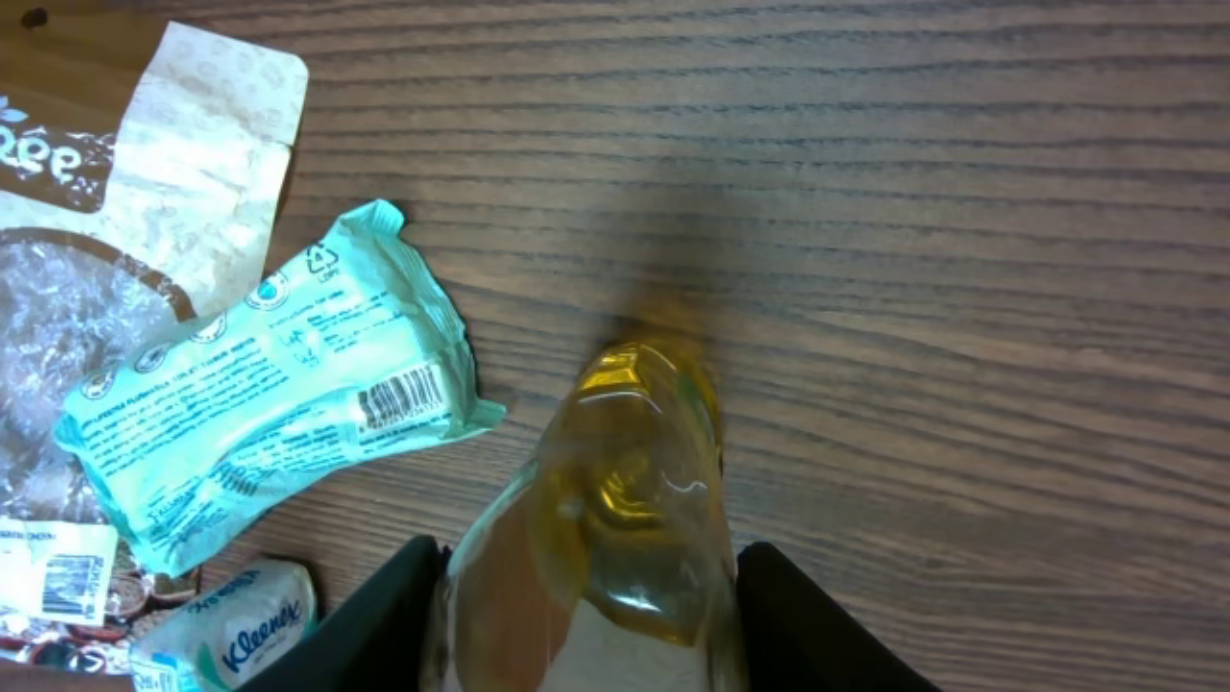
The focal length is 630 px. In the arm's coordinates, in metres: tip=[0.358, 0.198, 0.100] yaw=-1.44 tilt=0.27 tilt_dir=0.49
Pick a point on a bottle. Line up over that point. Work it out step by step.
Bottle: pixel (583, 604)
Spot straight below the gripper: (608, 571)
Error right in the image ≈ -0.002 m
Error up in the image ≈ 0.003 m
Image right, in the arm's axes = (cos(yaw), sin(yaw)) = (cos(-1.44), sin(-1.44)) = (0.130, -0.991)
Image up, in the arm's axes = (-sin(yaw), cos(yaw)) = (0.991, 0.130)
Move = error right × image right + error up × image up = -0.002 × (0.130, -0.991) + 0.003 × (0.991, 0.130) = (0.003, 0.002) m
Goal = tip + move = (0.358, 0.198) + (0.003, 0.002) = (0.361, 0.200) m
Distance to move = √(0.003² + 0.002²) = 0.004 m
Already lined up (within 0.02 m)? 0.004 < 0.02, so yes
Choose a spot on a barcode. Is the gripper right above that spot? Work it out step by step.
Barcode: pixel (404, 396)
Spot straight below the gripper: (608, 571)
Error right in the image ≈ -0.070 m
Error up in the image ≈ 0.002 m
Image right, in the arm's axes = (cos(yaw), sin(yaw)) = (cos(-1.44), sin(-1.44)) = (0.130, -0.991)
Image up, in the arm's axes = (-sin(yaw), cos(yaw)) = (0.991, 0.130)
Move = error right × image right + error up × image up = -0.070 × (0.130, -0.991) + 0.002 × (0.991, 0.130) = (-0.007, 0.070) m
Goal = tip + move = (0.358, 0.198) + (-0.007, 0.070) = (0.351, 0.268) m
Distance to move = √((-0.007)² + 0.070²) = 0.070 m
Lined up (within 0.02 m)? 0.070 ≥ 0.02, so no
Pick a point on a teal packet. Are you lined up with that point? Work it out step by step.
Teal packet: pixel (314, 383)
Spot straight below the gripper: (608, 571)
Error right in the image ≈ -0.097 m
Error up in the image ≈ 0.006 m
Image right, in the arm's axes = (cos(yaw), sin(yaw)) = (cos(-1.44), sin(-1.44)) = (0.130, -0.991)
Image up, in the arm's axes = (-sin(yaw), cos(yaw)) = (0.991, 0.130)
Move = error right × image right + error up × image up = -0.097 × (0.130, -0.991) + 0.006 × (0.991, 0.130) = (-0.007, 0.097) m
Goal = tip + move = (0.358, 0.198) + (-0.007, 0.097) = (0.351, 0.295) m
Distance to move = √((-0.007)² + 0.097²) = 0.097 m
Lined up (within 0.02 m)? 0.097 ≥ 0.02, so no
